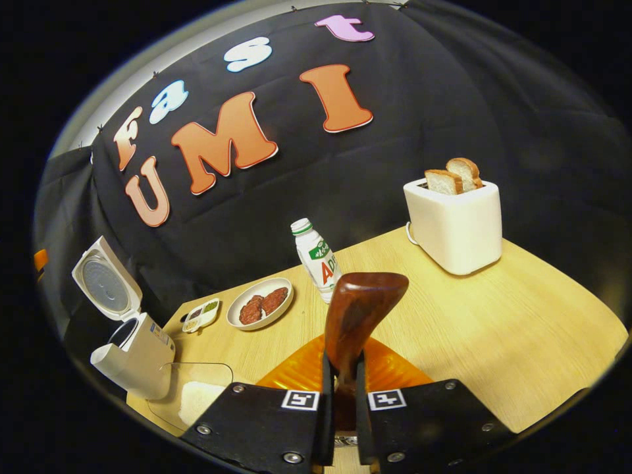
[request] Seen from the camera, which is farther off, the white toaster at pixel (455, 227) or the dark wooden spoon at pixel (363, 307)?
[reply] the white toaster
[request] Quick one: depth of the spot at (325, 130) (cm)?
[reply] ~56.9 centimetres
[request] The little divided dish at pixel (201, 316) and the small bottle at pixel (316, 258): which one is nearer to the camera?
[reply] the small bottle
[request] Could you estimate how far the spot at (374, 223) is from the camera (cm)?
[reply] ~68.3 centimetres
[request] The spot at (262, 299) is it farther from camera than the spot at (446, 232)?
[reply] yes
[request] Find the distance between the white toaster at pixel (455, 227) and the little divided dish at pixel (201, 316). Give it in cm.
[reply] ~73.6 centimetres
